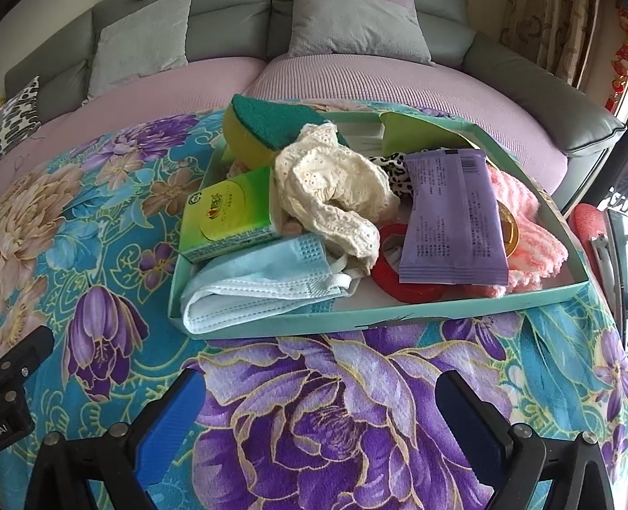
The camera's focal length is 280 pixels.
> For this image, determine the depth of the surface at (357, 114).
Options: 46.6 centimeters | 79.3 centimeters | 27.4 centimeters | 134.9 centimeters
27.4 centimeters
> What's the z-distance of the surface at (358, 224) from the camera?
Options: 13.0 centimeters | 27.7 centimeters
13.0 centimeters
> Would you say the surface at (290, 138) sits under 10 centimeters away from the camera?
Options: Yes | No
No
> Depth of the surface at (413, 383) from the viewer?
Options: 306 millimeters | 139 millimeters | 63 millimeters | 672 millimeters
139 millimeters
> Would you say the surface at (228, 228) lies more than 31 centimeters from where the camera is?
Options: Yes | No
No
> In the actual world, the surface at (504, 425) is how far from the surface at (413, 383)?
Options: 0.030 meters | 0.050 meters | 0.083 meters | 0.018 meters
0.083 meters
